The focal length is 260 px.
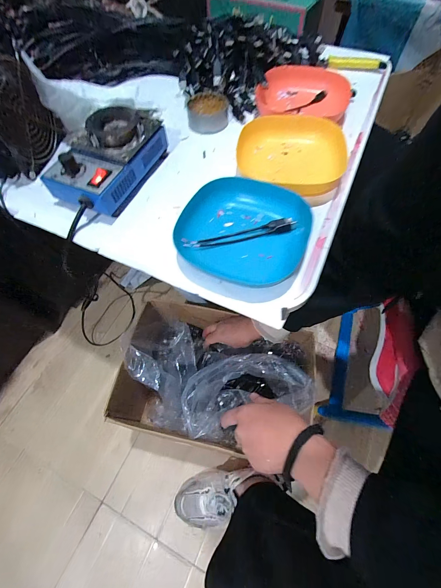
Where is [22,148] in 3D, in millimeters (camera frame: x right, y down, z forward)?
(-263, -194, 350)

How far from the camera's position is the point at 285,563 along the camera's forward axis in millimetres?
331

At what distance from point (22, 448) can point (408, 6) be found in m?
1.391

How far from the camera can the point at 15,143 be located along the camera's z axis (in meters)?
0.341

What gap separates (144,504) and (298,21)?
4.414 ft

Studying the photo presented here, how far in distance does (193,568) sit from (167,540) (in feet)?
0.247

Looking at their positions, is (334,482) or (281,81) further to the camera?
(281,81)

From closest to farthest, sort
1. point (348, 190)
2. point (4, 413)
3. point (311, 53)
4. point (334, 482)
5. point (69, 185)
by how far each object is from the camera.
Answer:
point (334, 482) → point (69, 185) → point (348, 190) → point (311, 53) → point (4, 413)

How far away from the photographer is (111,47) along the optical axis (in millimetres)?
472

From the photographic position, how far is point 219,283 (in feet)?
0.929

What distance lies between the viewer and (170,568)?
57.0 centimetres

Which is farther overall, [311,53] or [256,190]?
[311,53]

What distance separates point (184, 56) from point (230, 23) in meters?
0.089

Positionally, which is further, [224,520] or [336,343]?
[336,343]

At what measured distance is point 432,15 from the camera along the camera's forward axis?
0.589 metres

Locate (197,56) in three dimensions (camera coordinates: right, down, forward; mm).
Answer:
(-38, -397, 440)

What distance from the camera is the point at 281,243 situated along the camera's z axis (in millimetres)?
305

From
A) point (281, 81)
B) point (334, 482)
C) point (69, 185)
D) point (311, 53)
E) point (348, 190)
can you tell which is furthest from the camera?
point (311, 53)

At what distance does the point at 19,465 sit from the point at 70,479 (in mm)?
138

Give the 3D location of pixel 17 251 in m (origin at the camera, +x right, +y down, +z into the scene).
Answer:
(-0.496, -0.105, 0.644)

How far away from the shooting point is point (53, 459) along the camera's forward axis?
66.6cm

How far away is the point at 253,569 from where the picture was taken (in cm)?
36.3

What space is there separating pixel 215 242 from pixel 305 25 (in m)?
0.864
